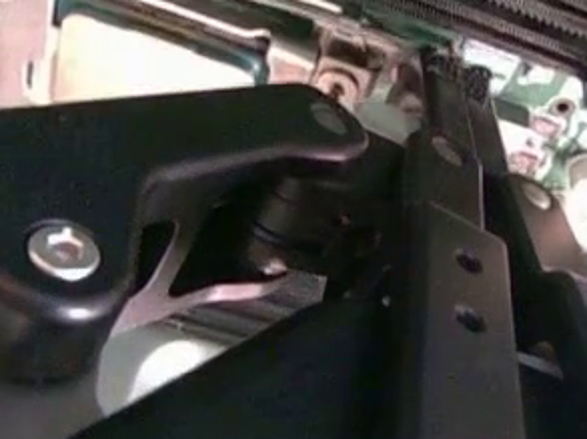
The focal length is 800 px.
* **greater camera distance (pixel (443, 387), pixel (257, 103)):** pixel (257, 103)
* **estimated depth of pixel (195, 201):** 98 mm
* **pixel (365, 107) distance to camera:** 134 mm
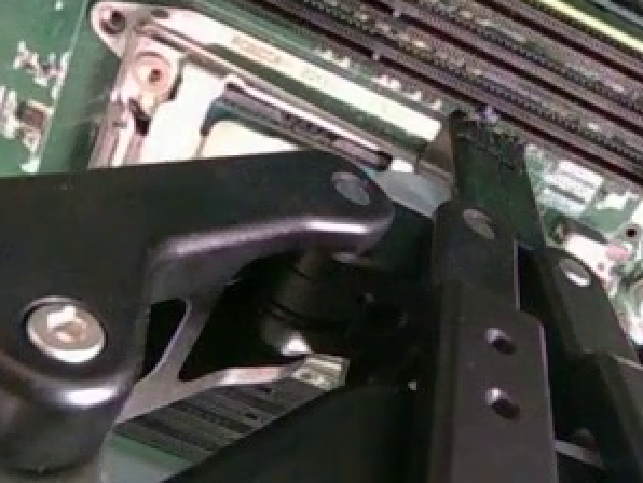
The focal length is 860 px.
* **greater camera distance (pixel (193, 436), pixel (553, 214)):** pixel (193, 436)
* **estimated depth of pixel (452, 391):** 81 mm
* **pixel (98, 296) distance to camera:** 79 mm
